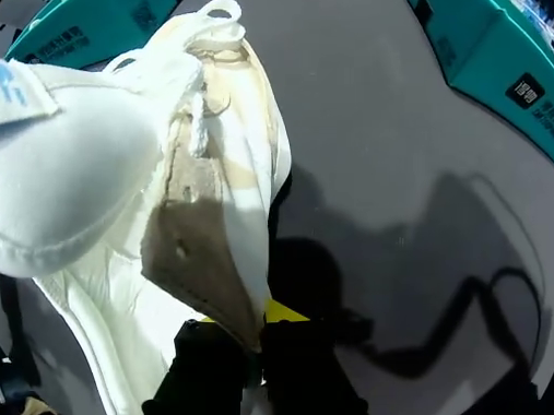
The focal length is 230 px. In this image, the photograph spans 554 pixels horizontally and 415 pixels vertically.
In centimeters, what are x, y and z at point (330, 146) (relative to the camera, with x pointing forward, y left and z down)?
(18.6, -4.5, -5.1)

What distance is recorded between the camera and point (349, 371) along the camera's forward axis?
150 millimetres

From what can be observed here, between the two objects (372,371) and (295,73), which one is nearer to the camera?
(372,371)

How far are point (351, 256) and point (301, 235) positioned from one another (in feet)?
0.140

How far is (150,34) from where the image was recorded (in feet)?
0.721

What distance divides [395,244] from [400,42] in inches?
10.14

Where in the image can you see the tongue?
[32, 172]

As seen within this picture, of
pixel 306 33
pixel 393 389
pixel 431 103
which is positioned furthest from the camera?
pixel 306 33

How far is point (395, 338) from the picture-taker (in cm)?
15.4

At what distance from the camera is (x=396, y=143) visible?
7.30 inches

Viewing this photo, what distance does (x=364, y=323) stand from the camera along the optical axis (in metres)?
0.158

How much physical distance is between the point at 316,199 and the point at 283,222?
0.031 meters

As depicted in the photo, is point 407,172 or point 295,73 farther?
point 295,73

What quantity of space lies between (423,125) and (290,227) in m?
0.170

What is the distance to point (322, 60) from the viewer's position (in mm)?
206

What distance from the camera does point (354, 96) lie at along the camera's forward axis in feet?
0.643

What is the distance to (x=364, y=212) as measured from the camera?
17.5 cm

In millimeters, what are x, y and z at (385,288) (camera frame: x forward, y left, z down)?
(163, -88, 64)
